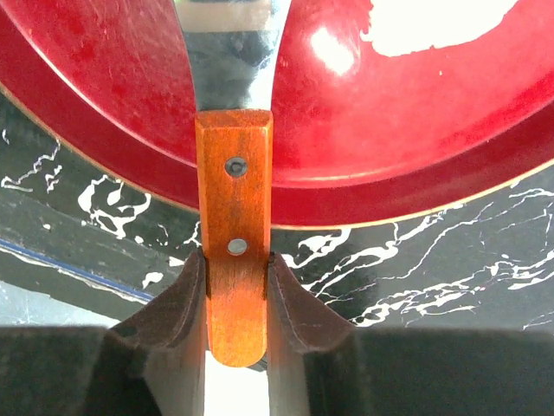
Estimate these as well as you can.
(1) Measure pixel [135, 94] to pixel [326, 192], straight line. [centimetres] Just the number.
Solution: 11.8
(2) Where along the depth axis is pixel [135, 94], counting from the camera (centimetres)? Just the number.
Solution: 18.1
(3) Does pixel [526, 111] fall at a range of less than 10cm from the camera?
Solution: no
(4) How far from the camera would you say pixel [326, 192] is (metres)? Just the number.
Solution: 0.224
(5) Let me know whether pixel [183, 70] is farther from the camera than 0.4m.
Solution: no
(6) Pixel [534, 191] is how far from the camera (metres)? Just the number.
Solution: 0.234
